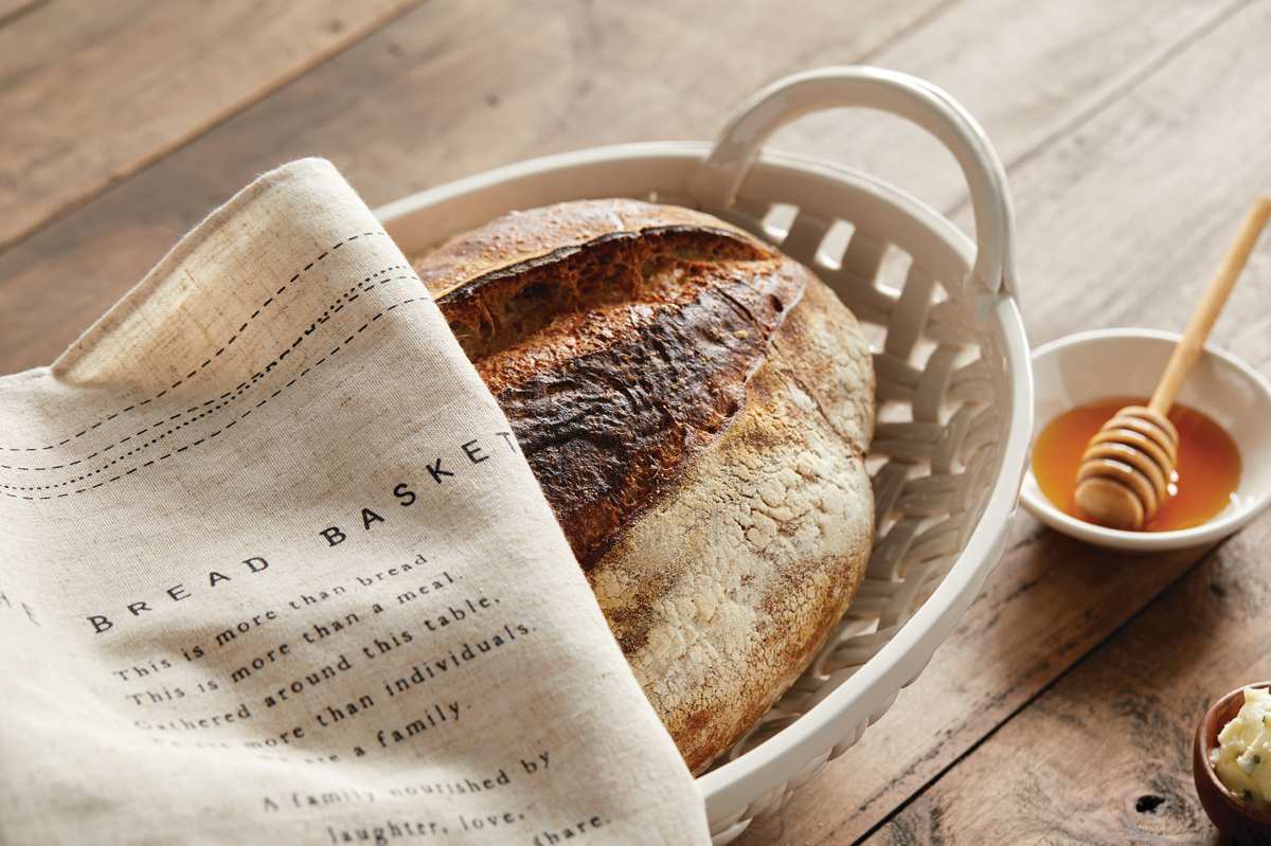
Question: Quick one: is the basket handle near (890, 101) under 60 millimetres wide? Reply YES or NO.
Answer: NO

Question: Is the breadth of the white ceramic bread basket smaller than 600 millimetres? Reply YES or NO.
Answer: YES

Question: Sanity check: how long is the honey in bowl really? Tell me briefly.
Answer: Best guess, 91 millimetres.

Question: Figure out whether the flour-dusted bread or the honey in bowl is nearer the camera. Answer in a sentence.
Answer: The flour-dusted bread is the nearer one.

Question: Can you tell me which is farther away, the basket rim or the basket handle near (890, 101)? Answer in a sentence.
Answer: The basket handle is more distant.

